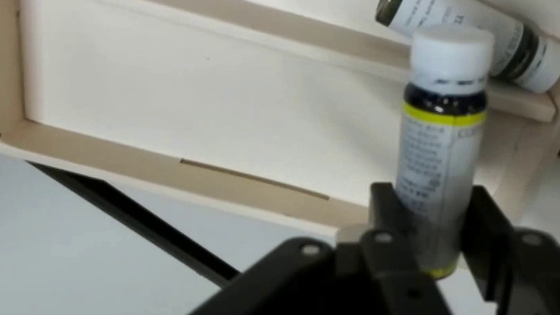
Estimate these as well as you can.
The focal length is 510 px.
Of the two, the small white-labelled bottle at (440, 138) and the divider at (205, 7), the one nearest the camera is the small white-labelled bottle.
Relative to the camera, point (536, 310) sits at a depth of 9.5 cm.
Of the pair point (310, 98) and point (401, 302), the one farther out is point (310, 98).
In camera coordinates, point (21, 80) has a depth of 26.3 cm.
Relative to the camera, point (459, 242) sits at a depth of 15.8 cm.
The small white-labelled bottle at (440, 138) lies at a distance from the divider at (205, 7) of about 12.1 cm.
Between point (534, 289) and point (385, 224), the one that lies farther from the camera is point (385, 224).
